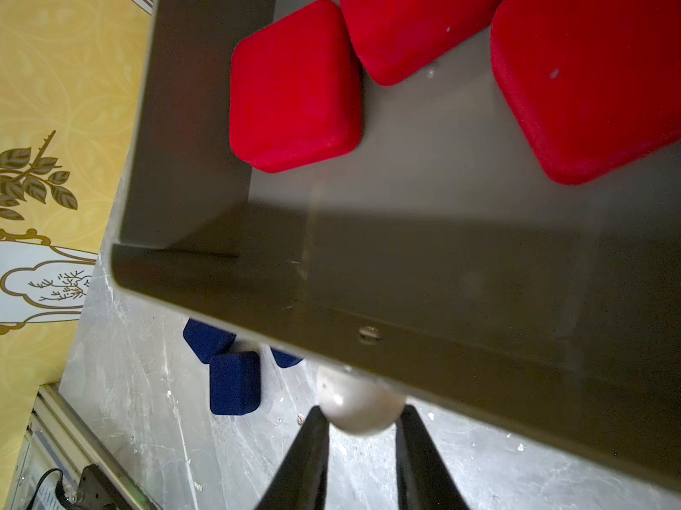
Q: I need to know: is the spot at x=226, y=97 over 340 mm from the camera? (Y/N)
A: N
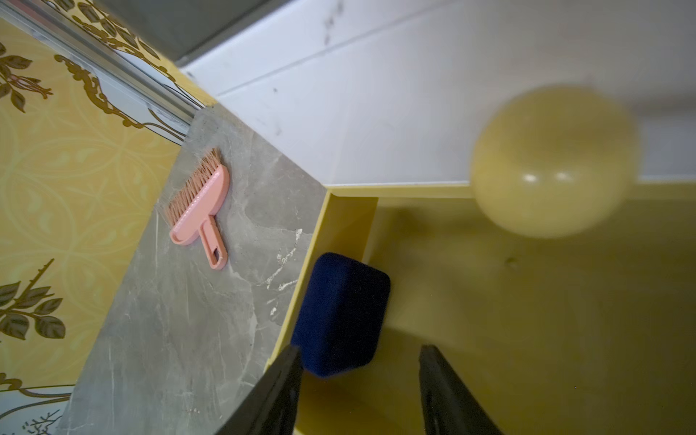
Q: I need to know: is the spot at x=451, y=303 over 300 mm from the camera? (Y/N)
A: N
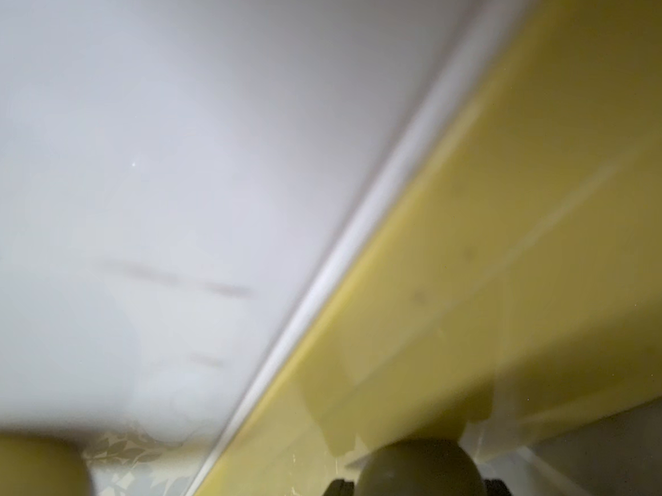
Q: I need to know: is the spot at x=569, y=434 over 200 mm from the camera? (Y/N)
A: N
